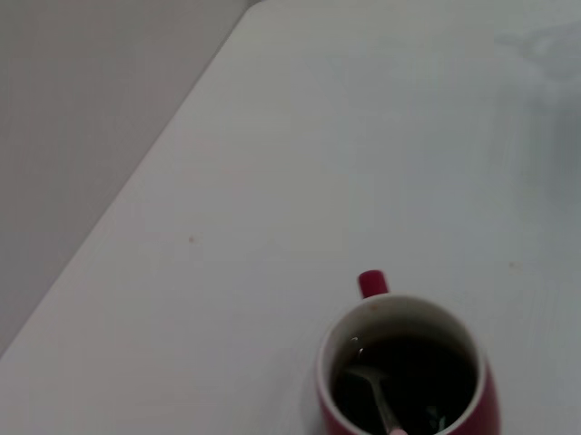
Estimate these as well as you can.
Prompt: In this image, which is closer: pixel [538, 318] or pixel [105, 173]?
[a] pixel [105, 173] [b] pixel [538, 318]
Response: b

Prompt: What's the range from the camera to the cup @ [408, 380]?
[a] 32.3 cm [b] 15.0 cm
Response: a

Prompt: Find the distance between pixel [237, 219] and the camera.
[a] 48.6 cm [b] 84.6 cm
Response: a

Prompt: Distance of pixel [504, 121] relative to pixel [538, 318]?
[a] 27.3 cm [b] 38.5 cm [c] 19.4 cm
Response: c

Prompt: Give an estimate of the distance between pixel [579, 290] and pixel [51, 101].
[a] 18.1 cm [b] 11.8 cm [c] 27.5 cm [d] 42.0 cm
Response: d

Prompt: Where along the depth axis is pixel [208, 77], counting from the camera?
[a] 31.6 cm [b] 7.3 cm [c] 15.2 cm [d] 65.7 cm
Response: d

